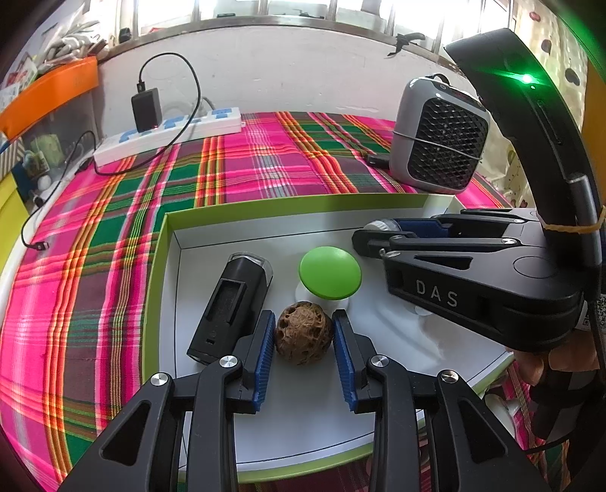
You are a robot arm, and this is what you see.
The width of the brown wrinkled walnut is 28 mm.
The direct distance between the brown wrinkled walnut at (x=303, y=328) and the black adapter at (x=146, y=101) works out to 370 mm.
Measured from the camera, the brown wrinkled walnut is 101 mm away.
